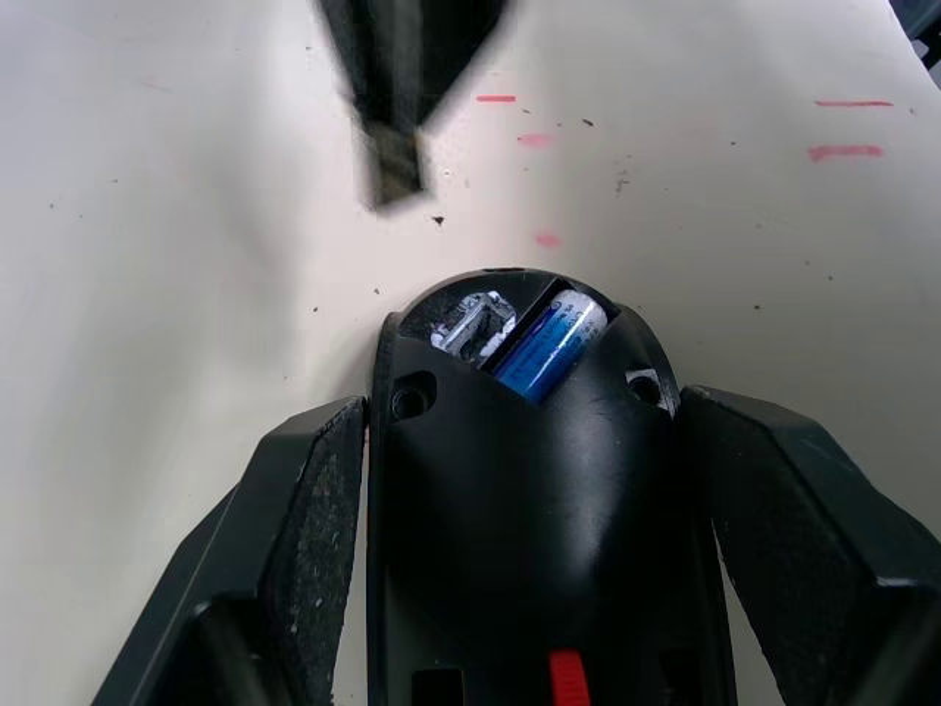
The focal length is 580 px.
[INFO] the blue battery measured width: 10 mm
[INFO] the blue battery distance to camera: 101 mm
